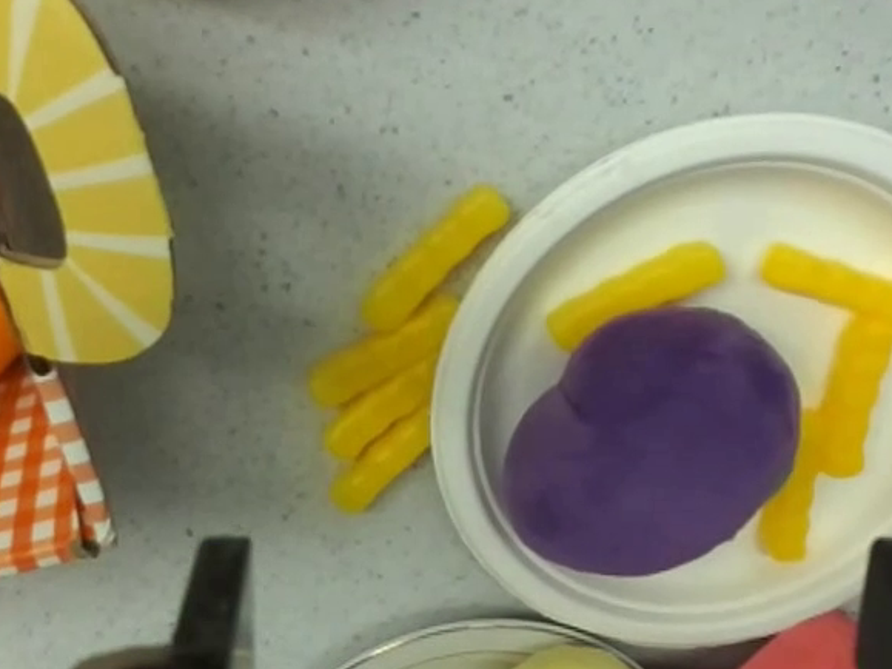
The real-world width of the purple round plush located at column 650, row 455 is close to 9 centimetres.
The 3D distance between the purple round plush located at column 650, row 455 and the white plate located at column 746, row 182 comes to 9 centimetres.
